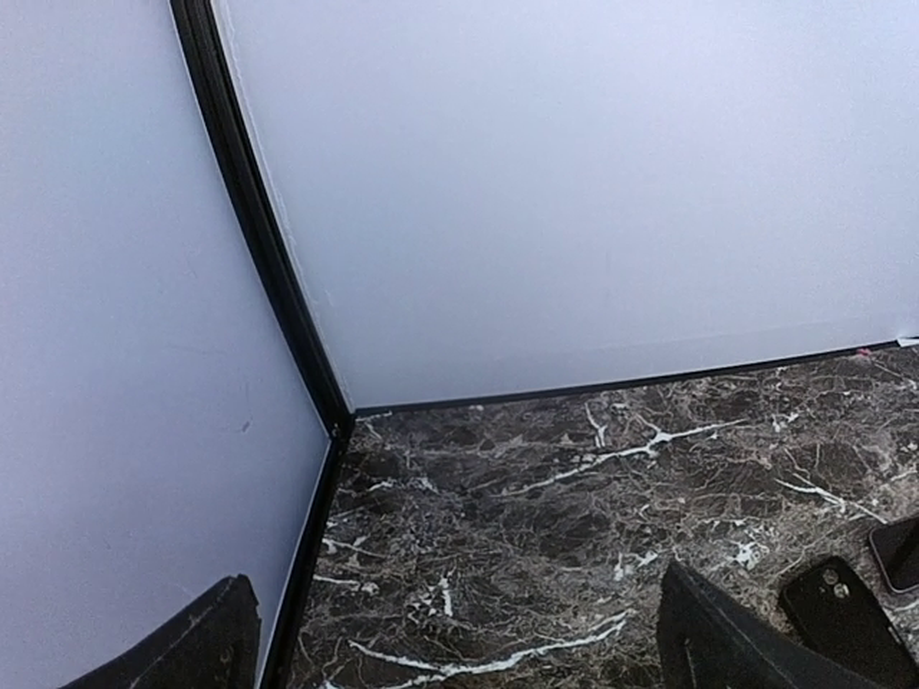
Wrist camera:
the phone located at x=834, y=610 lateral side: Right.
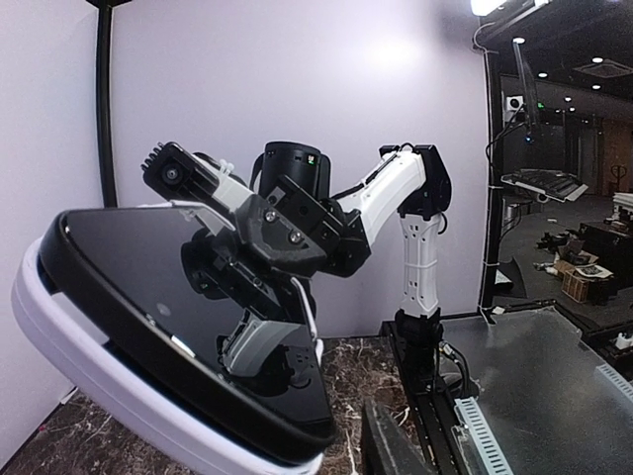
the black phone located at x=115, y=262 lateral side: Left.
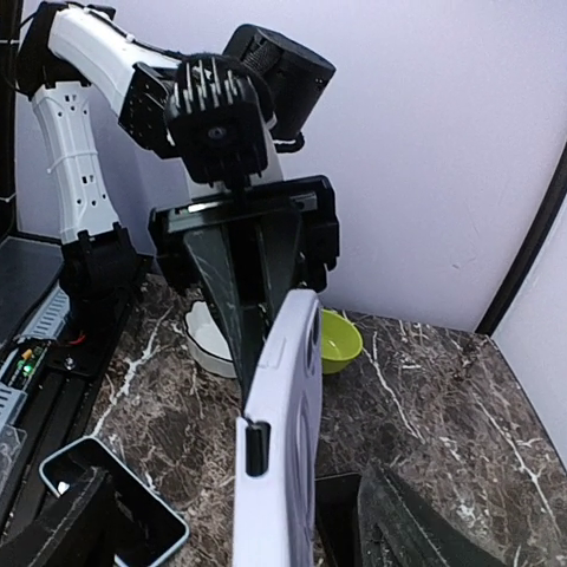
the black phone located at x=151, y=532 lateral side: Left.
